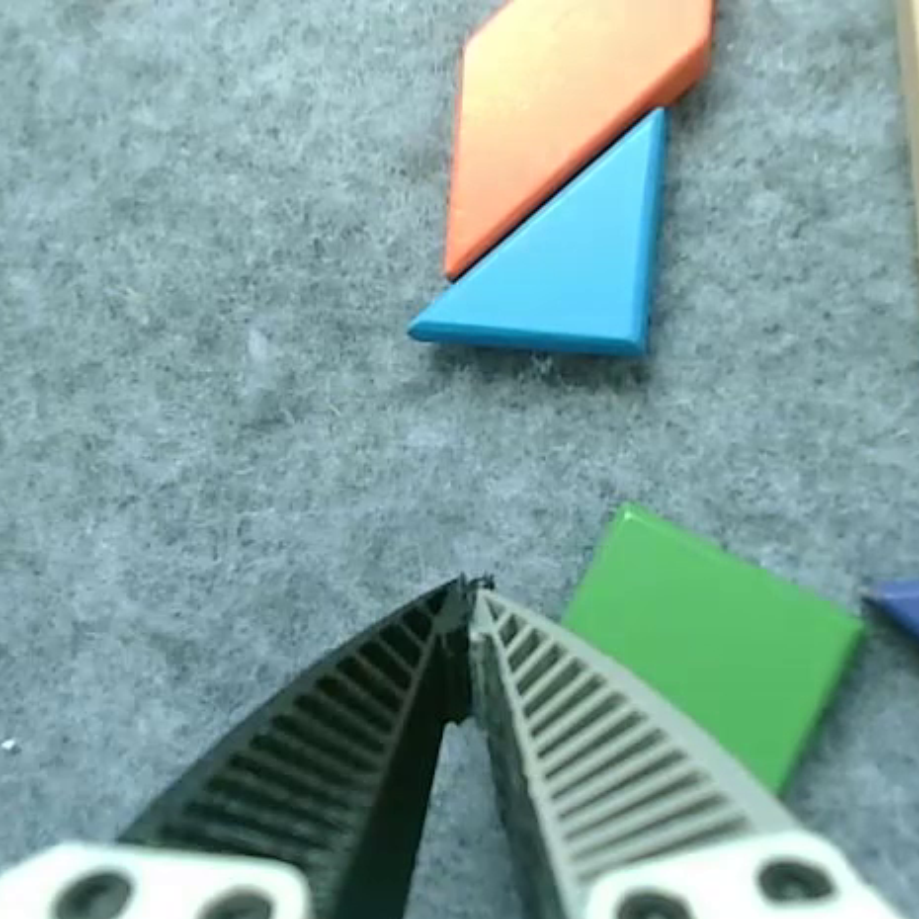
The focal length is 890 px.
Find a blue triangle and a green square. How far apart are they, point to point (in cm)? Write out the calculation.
Blue triangle: pixel (566, 285), depth ~ 12.5 cm
Green square: pixel (746, 651), depth ~ 11.8 cm
Offset across the image ~ 5.5 cm
Depth offset = 12.5 - 11.8 = 0.7 cm
Total distance = sqrt(offset across the image**2 + depth offset**2) = sqrt(5.5**2 + 0.7**2) = 5.5 cm
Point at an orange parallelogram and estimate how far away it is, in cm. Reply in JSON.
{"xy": [562, 74], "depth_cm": 12.7}
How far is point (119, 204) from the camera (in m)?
0.15
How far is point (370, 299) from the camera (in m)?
0.14
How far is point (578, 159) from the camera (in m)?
0.13
